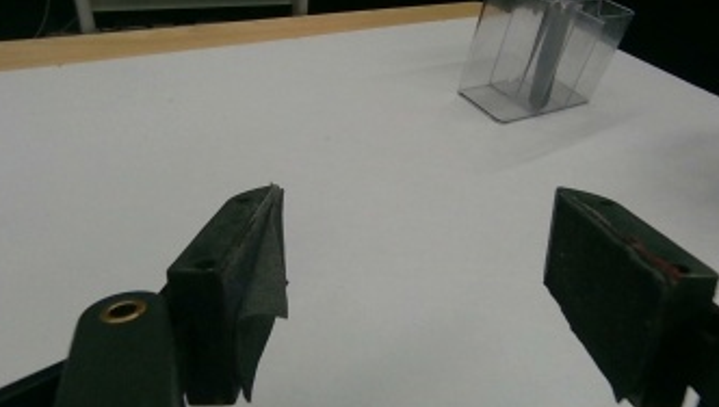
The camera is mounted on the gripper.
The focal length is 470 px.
From where the camera stands, is the holder at (544, 50) or the point at (616, 379) closer? the point at (616, 379)
What's the distance from my viewpoint to the point at (434, 256) (centimeters)? 25.9 cm
how about the point at (375, 156), is it farther than 74 cm from the camera
Write 1 for yes and 0 for no. 0
If you stretched a string from the point at (421, 278) straight to the holder at (544, 50), how long would it be (centimeters)? 21.5 cm
How far is the point at (37, 237) from me, looking through this camera (centimeters)? 22.8 cm
Is the gap between the camera and the point at (421, 278) smaller than 10 cm? Write 1 for yes and 0 for no. 0
Give the depth of the point at (683, 48) relative to the camera. Report lengths in centimeters. 67.6 cm
